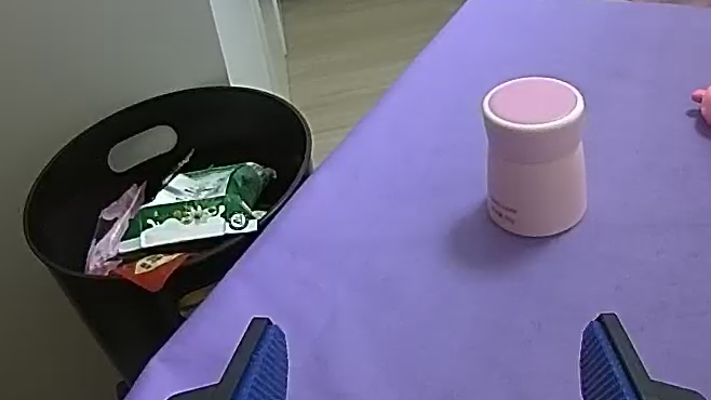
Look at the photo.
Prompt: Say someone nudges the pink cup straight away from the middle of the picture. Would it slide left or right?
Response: Right.

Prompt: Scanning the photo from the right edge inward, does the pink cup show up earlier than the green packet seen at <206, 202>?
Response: Yes.

